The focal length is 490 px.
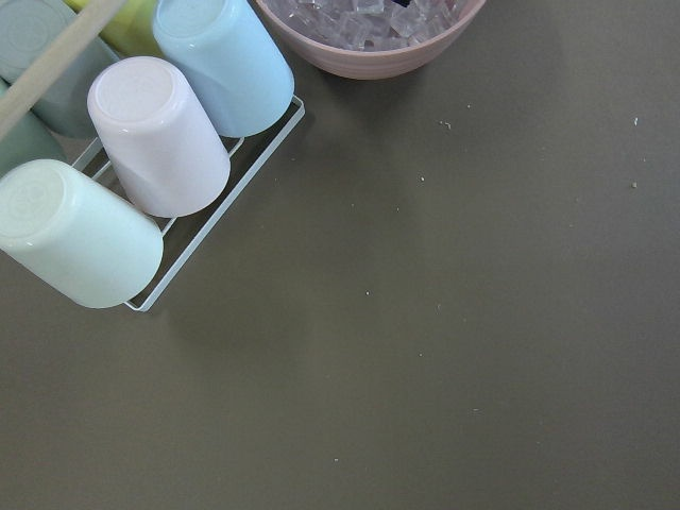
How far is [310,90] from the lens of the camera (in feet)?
1.48

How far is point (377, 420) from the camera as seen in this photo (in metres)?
0.40

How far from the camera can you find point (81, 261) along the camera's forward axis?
0.29 metres

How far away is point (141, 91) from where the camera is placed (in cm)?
28.1

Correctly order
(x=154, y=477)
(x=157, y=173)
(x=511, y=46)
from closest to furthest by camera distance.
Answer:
(x=157, y=173) → (x=154, y=477) → (x=511, y=46)

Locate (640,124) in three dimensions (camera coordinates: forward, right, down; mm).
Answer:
(434, 264, -117)

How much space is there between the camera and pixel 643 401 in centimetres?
39.1

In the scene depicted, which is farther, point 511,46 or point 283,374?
point 511,46

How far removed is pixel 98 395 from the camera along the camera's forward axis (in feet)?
1.33

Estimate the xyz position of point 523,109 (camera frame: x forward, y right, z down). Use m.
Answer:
(0.440, 0.163, -0.132)

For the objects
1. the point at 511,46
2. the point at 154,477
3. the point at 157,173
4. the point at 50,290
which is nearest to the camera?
the point at 157,173

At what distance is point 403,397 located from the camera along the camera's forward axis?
398 mm

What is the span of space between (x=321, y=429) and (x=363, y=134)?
25.4 cm

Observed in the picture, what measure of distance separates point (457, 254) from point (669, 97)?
0.789 ft

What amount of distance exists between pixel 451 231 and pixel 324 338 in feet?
0.46

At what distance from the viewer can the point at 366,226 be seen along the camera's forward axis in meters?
0.42

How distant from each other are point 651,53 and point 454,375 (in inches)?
13.47

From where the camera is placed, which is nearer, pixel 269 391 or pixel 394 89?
pixel 269 391

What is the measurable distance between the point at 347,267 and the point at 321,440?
0.14 metres

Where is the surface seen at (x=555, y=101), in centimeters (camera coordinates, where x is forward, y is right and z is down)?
(44.0, 19.1, -14.0)

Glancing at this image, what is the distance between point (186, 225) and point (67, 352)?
0.14 m

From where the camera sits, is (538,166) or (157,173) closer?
(157,173)

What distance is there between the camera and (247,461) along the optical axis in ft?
1.29
